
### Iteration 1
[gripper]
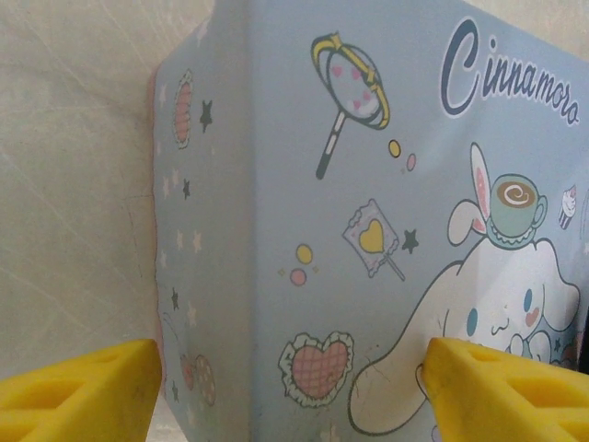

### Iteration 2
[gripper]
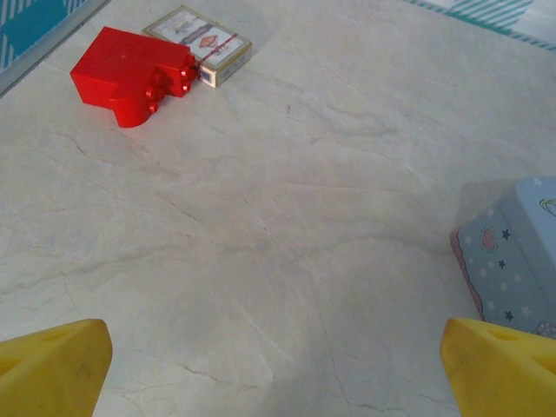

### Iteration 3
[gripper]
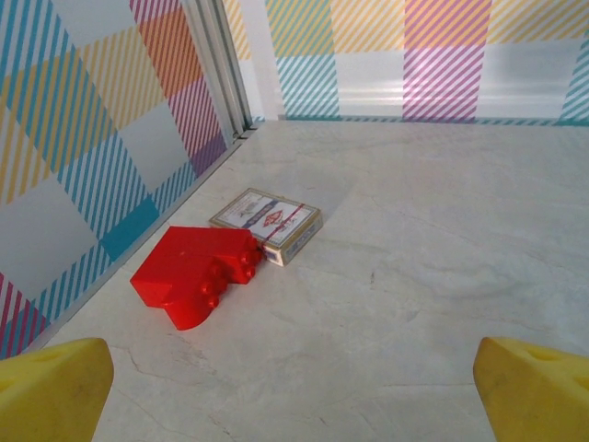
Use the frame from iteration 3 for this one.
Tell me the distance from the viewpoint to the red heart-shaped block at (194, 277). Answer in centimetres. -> 25.8
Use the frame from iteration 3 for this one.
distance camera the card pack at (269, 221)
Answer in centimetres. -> 31.3
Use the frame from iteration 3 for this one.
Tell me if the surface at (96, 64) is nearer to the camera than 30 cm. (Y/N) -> N.
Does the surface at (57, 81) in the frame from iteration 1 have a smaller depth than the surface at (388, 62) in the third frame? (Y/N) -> Y.
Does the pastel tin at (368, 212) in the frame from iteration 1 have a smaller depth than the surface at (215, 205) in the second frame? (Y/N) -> Y.
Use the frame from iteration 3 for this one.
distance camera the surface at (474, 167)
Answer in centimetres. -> 35.2
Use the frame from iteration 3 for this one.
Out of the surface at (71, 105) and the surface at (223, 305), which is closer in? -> surface at (223, 305)
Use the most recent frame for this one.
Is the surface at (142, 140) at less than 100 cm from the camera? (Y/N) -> Y.
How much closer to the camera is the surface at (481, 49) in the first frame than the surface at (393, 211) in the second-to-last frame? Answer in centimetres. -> 18.3
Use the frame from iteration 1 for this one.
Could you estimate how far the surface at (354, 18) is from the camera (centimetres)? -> 7.3
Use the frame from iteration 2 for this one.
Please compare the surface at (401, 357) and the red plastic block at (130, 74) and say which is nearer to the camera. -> surface at (401, 357)
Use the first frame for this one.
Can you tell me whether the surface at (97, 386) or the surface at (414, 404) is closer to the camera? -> surface at (97, 386)
